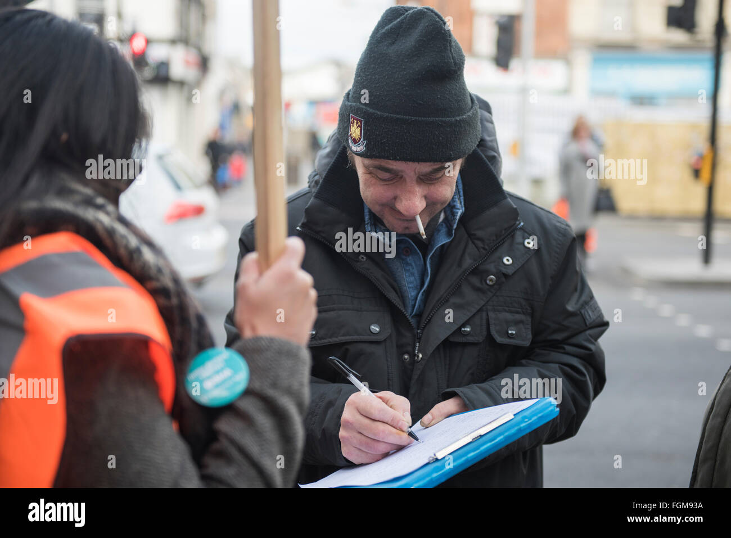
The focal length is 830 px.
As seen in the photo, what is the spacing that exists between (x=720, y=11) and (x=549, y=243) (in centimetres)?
1022

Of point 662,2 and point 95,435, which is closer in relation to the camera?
point 95,435

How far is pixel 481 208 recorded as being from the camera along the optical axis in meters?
2.17

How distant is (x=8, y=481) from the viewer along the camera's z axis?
109 cm

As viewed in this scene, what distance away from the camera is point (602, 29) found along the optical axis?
27062 millimetres

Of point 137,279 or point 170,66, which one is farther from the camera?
point 170,66

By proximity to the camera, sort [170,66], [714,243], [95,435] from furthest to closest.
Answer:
[170,66], [714,243], [95,435]

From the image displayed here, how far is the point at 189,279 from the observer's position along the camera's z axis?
8766mm

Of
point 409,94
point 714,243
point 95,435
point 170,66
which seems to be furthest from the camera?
point 170,66

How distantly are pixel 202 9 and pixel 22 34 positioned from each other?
3539 centimetres

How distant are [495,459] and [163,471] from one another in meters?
1.06

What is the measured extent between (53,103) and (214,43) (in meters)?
42.0

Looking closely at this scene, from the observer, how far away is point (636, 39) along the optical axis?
2705 cm

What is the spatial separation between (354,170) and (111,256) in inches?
44.8

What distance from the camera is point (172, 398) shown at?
1181 millimetres

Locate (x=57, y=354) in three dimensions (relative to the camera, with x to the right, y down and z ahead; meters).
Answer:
(-0.39, 0.11, 1.06)

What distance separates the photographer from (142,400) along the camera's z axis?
1094mm

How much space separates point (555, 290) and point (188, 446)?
4.02 feet

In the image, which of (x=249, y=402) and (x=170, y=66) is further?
(x=170, y=66)

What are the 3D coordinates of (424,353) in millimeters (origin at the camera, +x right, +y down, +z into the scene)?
(145, 207, 2043)

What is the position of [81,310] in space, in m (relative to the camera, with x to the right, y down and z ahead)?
(-0.37, 0.05, 1.08)

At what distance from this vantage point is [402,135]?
2.01 metres
